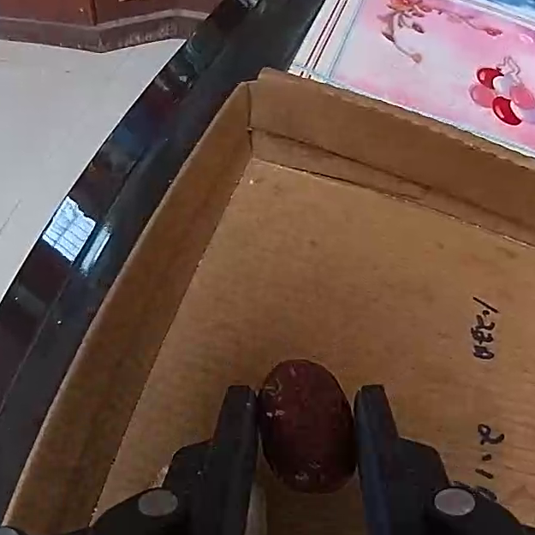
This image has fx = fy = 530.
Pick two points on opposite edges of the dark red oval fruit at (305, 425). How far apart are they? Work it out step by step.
Real size ≈ 3.3 cm
Edges: (299, 358), (313, 494)
Apparent size = √((313 − 299)² + (494 − 358)²) = 137 px
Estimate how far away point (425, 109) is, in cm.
23.6
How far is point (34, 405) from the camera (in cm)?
14.4
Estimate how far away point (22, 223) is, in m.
1.029
